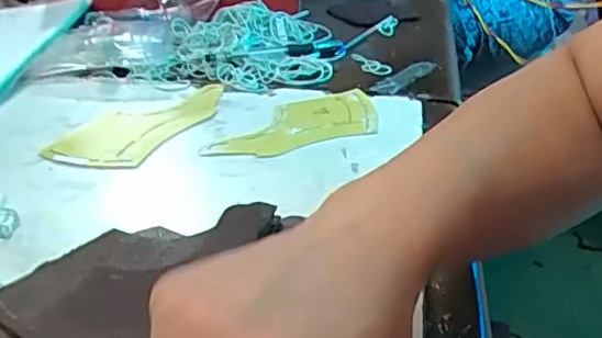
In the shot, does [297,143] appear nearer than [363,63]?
Yes

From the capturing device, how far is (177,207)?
1.373 ft

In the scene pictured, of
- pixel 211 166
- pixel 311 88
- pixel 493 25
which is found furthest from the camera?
pixel 493 25

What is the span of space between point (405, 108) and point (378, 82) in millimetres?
56

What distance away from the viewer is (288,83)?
0.570m

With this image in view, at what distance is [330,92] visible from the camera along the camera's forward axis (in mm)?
555

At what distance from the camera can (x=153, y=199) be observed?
1.388 feet

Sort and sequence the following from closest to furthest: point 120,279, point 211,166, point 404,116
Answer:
1. point 120,279
2. point 211,166
3. point 404,116

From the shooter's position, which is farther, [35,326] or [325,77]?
[325,77]

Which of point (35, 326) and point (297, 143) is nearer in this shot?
point (35, 326)

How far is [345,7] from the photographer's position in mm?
761

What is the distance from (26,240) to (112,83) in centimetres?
22.5

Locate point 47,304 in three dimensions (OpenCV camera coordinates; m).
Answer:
(-0.125, 0.067, 0.313)

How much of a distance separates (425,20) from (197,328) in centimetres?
63.0

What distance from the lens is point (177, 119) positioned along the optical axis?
513mm

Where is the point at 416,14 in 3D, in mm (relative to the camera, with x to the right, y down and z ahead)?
(136, -181, 746)

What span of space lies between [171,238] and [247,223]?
0.044 meters

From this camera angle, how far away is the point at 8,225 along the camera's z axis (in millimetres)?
393

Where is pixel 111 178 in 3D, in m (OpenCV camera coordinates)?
(-0.130, 0.006, 0.438)

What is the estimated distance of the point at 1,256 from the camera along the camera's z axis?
1.222ft

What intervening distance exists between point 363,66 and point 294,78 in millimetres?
71

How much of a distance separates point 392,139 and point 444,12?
35.9 cm

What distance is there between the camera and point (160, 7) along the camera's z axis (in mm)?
680
